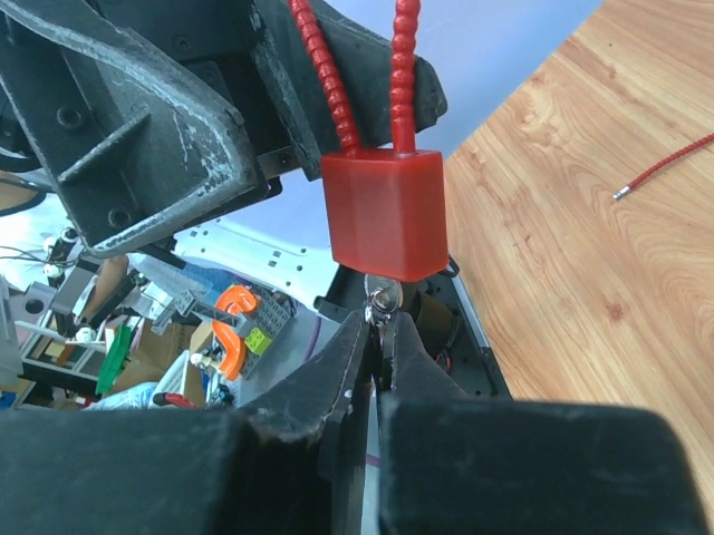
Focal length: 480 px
<question>Tell me the distance from the viewpoint to the point at column 404, row 347. Give it in inches. No need to be exact. Digits only.</question>
<answer>4</answer>
<question>I'd like to know how much farther the point at column 633, row 36 is than the point at column 356, row 460 from where the camera is. Give it in inches. No need to be exact. Digits only.</question>
<answer>17</answer>
<question>Report the depth value at the point at column 260, row 216. Give it in inches. No need to be exact. Digits only.</question>
<answer>19</answer>
<question>Do you think the point at column 270, row 123 or the point at column 413, row 378 is closer to the camera?</question>
<answer>point at column 413, row 378</answer>
